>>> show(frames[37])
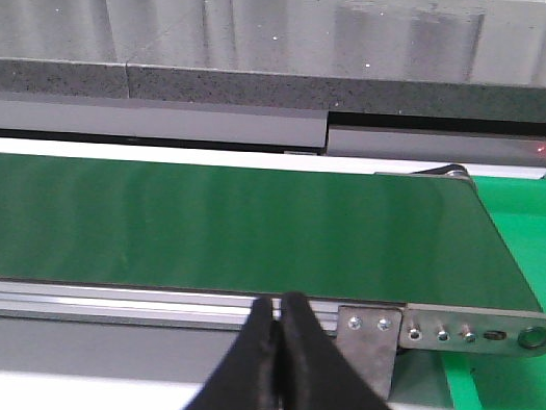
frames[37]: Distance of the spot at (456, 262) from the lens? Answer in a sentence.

Its depth is about 12.0 in.

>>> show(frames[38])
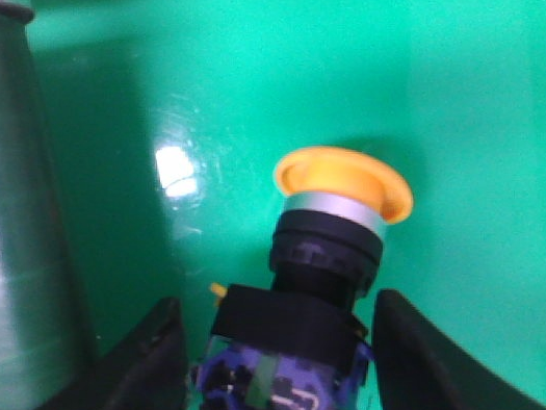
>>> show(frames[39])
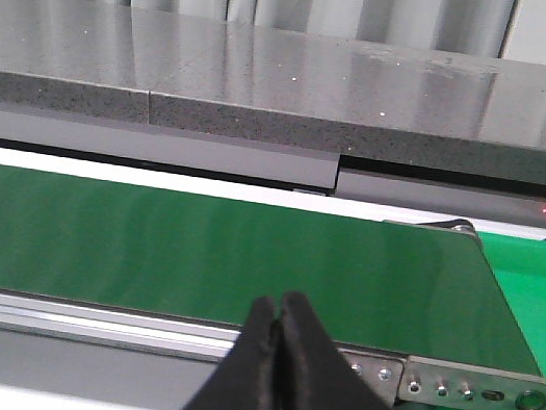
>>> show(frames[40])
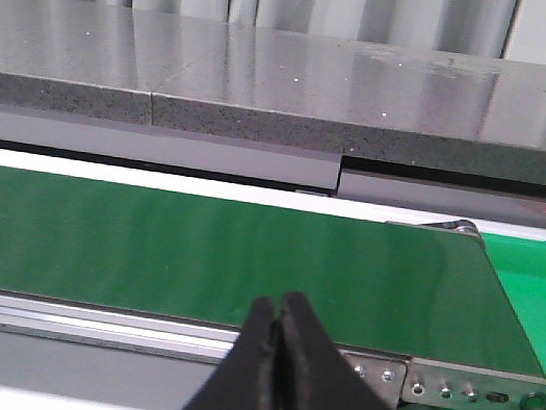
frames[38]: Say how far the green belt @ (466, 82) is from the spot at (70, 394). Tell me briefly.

Estimated: 5.9 in.

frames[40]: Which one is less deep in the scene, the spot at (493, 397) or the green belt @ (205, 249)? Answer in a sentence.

The spot at (493, 397) sits closer.

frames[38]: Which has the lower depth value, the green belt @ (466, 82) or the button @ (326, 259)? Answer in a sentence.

The button is in front.

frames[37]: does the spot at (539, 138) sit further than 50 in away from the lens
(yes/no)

no

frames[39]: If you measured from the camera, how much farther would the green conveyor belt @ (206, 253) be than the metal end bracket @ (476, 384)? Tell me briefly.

Estimated 2.7 in.

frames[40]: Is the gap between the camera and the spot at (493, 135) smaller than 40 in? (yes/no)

yes

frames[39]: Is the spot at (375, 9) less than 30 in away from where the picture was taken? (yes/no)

no

